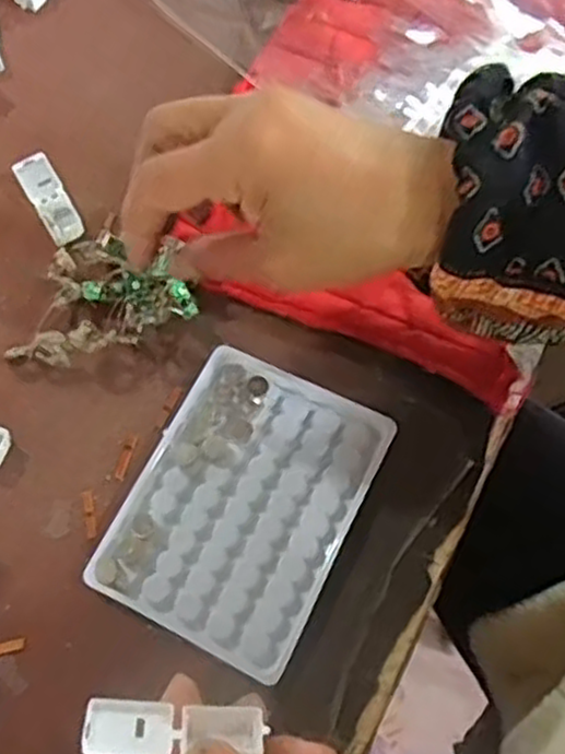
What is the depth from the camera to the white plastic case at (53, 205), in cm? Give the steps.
Edge pixels: (25, 157), (75, 240)
Physical size parallel to the image plane ≈ 5.3 cm
Size in pixels = √((75 − 25)² + (240 − 157)²) = 97 px
Focal length ≈ 800 px
Depth = focal length × physical size / size in pixels = 800 × 5.3 / 97 = 43.7 cm
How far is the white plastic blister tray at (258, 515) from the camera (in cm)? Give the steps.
Edge pixels: (305, 380), (176, 635)
Physical size parallel to the image plane ≈ 12.9 cm
Size in pixels = √((305 − 176)² + (635 − 380)²) = 286 px
Depth = focal length × physical size / size in pixels = 800 × 12.9 / 286 = 36.1 cm
